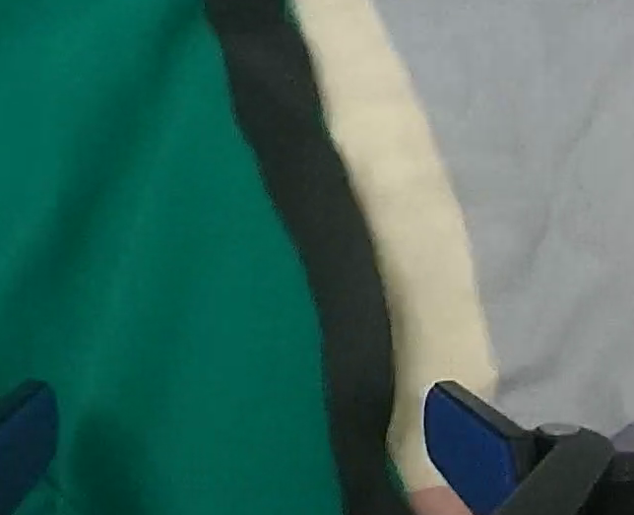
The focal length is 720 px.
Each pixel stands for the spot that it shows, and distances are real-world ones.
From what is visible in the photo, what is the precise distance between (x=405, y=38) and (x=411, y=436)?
14.9 cm

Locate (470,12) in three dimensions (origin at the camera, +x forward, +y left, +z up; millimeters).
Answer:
(259, -58, 90)

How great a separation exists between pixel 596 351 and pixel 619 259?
0.097ft

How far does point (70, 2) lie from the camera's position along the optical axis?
26.3 centimetres

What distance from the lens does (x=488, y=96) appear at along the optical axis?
23.4 cm

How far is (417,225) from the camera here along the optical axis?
0.683 ft

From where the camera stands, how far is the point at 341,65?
0.256 m

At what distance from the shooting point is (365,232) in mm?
196

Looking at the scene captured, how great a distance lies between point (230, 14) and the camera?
253mm

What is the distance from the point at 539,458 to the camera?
0.320ft

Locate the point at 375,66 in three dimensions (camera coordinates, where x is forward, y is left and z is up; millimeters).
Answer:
(252, -21, 67)

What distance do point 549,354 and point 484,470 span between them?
8.1 cm

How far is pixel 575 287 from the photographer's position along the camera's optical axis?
0.189 meters

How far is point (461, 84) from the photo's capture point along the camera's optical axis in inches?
9.43

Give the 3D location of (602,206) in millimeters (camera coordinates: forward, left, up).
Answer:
(203, -83, 14)
